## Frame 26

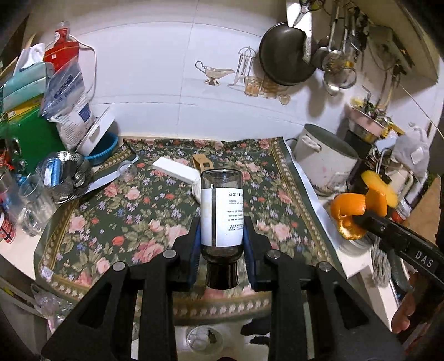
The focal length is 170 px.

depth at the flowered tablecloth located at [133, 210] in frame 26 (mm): 357
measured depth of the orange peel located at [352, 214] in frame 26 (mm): 132
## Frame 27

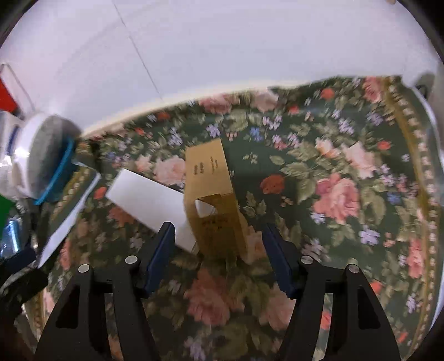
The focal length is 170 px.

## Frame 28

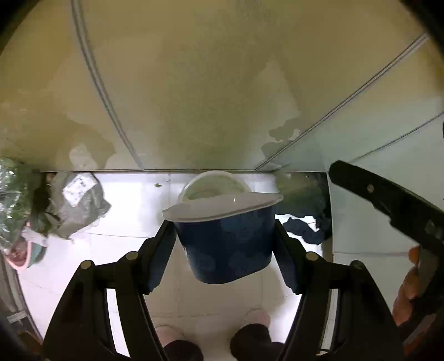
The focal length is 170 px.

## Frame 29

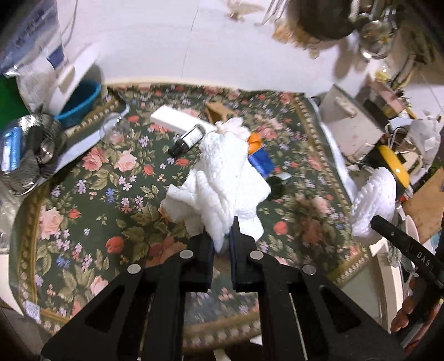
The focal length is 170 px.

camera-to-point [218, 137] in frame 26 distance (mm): 620
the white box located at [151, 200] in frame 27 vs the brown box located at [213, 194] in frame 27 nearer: brown box
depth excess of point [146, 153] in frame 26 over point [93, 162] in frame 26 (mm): 139
